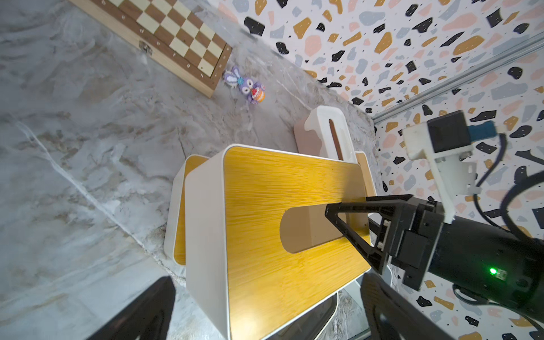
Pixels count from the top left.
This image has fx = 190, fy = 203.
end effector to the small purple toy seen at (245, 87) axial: 40 cm
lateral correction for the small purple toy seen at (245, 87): left
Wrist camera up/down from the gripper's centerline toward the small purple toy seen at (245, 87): up
